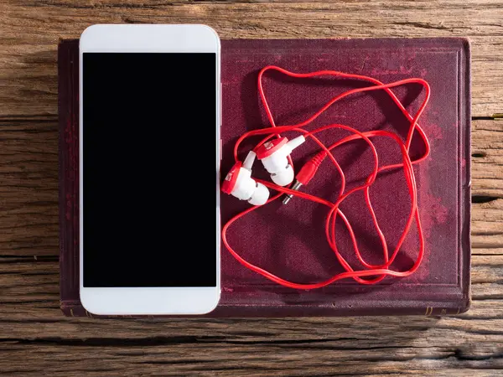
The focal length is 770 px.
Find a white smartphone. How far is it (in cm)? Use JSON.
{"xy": [150, 170], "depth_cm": 39.5}
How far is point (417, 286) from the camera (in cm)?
41.5
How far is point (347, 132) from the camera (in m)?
0.414
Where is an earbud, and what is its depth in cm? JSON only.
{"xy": [245, 183], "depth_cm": 39.0}
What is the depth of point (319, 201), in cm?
40.9
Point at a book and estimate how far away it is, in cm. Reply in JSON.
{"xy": [303, 219], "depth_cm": 41.5}
